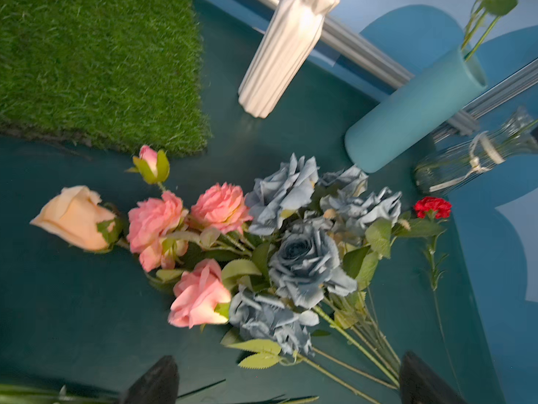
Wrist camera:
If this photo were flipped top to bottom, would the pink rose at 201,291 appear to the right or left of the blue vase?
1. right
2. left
2. left
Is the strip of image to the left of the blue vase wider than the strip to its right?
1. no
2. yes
2. yes
